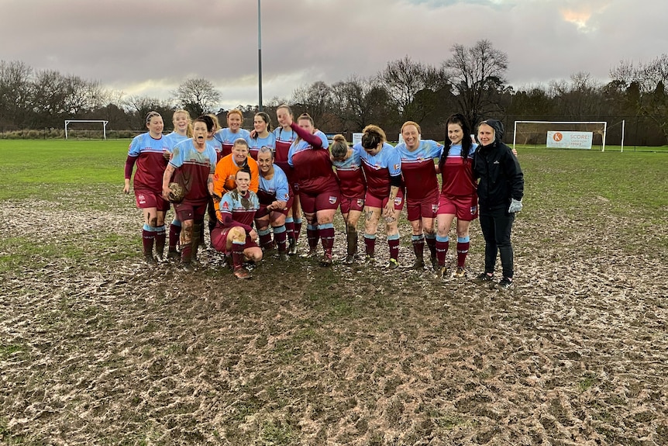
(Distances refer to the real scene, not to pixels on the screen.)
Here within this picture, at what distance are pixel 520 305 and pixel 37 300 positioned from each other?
4.88m

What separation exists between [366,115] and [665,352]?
59787 mm

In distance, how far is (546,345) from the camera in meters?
3.99

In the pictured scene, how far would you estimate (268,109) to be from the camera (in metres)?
54.3

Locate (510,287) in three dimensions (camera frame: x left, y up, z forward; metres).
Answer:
(-1.96, -0.72, 5.45)

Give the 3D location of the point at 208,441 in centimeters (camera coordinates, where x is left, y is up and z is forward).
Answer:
(71, -124, 277)

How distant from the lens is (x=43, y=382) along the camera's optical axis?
3.38 meters

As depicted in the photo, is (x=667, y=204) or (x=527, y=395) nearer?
(x=527, y=395)

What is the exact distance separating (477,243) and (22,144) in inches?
1721

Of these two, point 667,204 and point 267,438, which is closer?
point 267,438

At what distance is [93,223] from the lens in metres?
8.98

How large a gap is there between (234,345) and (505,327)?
236 centimetres

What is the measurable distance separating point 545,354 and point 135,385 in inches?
120

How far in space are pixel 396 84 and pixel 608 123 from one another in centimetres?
2657

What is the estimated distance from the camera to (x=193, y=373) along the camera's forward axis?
352 cm

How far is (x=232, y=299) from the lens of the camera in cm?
504

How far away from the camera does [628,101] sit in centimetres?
4625

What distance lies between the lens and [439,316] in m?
4.58

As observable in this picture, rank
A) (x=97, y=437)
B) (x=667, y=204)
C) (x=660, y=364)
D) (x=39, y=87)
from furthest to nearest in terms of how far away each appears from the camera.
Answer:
1. (x=39, y=87)
2. (x=667, y=204)
3. (x=660, y=364)
4. (x=97, y=437)

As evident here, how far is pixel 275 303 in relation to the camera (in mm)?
4918

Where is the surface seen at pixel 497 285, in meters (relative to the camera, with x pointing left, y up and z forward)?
(-1.83, -0.70, 5.46)

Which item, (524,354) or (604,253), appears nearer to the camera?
(524,354)

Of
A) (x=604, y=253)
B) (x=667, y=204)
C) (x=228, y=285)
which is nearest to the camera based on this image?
(x=228, y=285)
